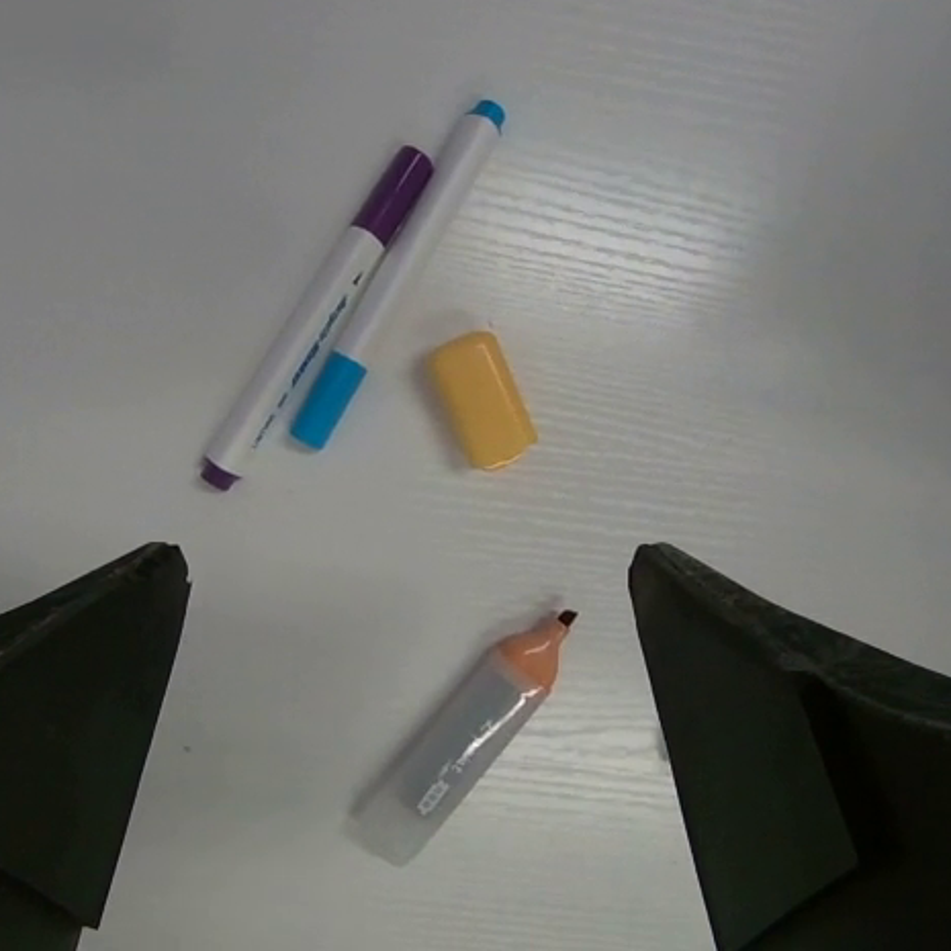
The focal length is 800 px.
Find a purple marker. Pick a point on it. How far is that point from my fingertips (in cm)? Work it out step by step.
Where the fingertips would meet: at (405, 559), depth ≈ 14.9 cm
Purple marker: at (338, 285), depth ≈ 24.6 cm
Forward = object depth - fingertip depth = 24.6 - 14.9 = 9.7 cm
Right of the fingertips ≈ -2.5 cm
Down from the fingertips ≈ -7.4 cm
Total distance = sqrt(forward^2 + right^2 + down^2) = sqrt(9.7^2 + (-2.5)^2 + (-7.4)^2) = 12.5 cm
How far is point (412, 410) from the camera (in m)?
0.259
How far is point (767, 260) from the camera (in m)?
0.270
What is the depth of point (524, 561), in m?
0.269
